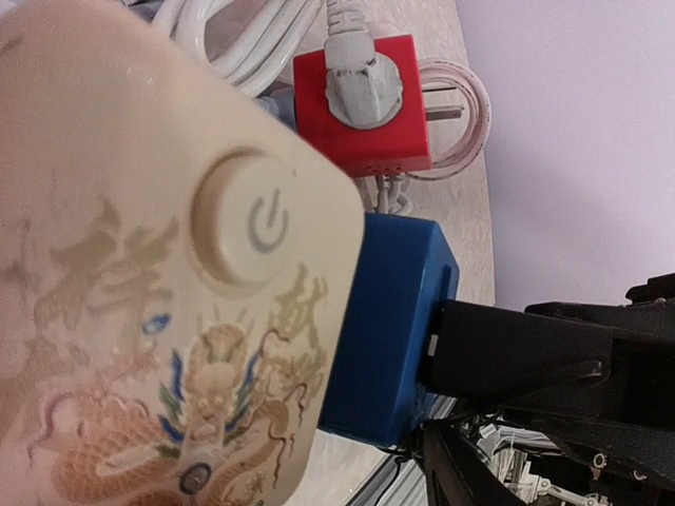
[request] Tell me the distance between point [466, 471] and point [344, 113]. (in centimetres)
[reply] 13.7
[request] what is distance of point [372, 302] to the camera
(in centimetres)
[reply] 8.8
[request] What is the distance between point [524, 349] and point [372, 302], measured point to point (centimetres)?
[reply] 4.1
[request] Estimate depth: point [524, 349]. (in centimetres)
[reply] 8.4
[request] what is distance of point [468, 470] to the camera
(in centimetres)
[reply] 6.6
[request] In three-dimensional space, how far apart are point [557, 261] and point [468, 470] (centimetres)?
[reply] 62.9
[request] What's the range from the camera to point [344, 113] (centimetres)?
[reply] 15.0
